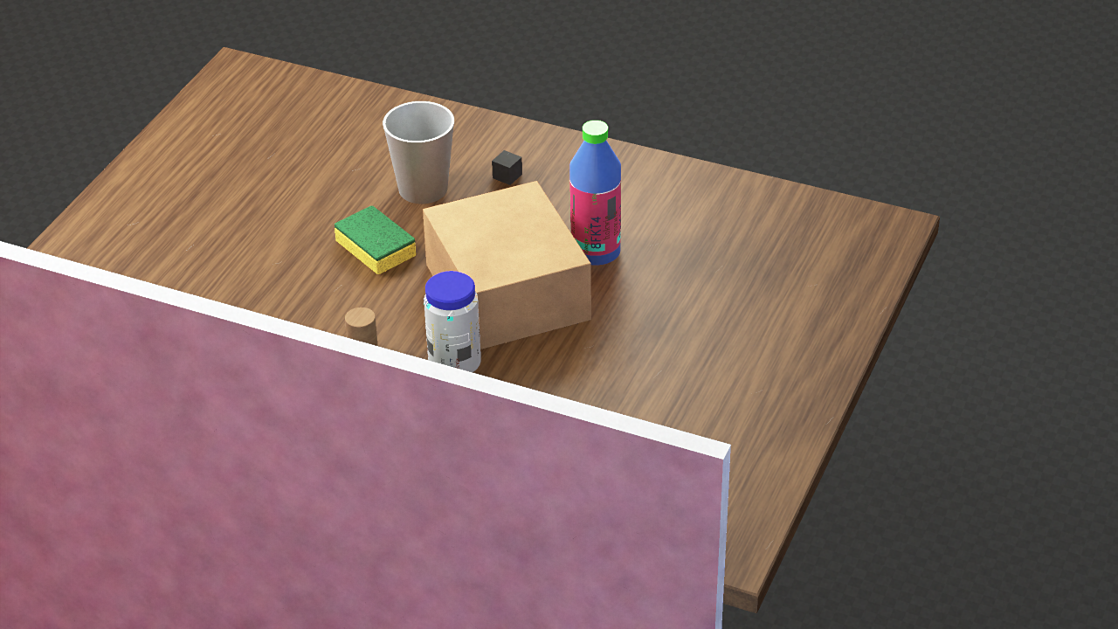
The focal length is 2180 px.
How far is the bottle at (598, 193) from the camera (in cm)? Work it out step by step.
Actual span: about 6.0 cm
Endpoints: (570, 193), (620, 193)
Span in pixels = 620 - 570 = 50 px
Distance from the camera = focal length * actual span / span in pixels = 2180 * 6.0 / 50 = 261.6 cm
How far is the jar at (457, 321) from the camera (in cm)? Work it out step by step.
Actual span: about 6.0 cm
Endpoints: (426, 323), (478, 320)
Span in pixels = sqrt((478 - 426)^2 + (323 - 320)^2) = 52 px
Distance from the camera = focal length * actual span / span in pixels = 2180 * 6.0 / 52 = 251.5 cm
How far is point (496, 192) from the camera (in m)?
2.66
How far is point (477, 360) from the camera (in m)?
2.53
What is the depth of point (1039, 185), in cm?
395.7
